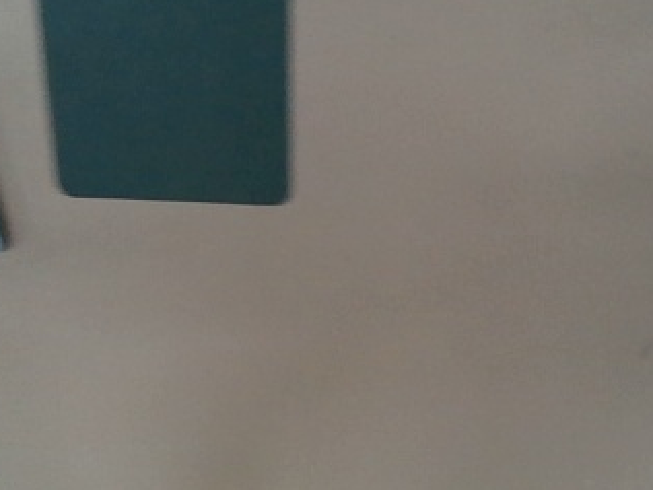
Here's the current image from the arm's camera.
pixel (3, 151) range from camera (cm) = 55
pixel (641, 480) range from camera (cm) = 60
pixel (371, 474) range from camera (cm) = 62
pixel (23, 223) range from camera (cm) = 57
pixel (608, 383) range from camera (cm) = 57
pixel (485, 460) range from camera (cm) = 61
